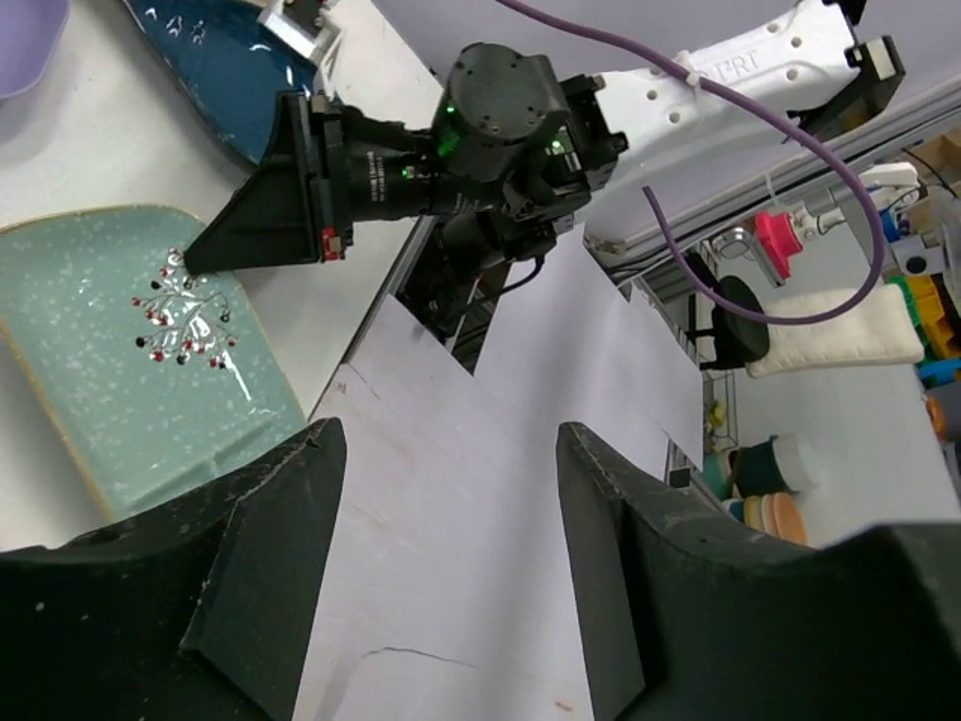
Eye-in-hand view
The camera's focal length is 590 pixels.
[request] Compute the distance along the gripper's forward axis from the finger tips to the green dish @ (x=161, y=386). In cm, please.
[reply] 11.9
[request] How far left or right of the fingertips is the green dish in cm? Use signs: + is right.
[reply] -17.1
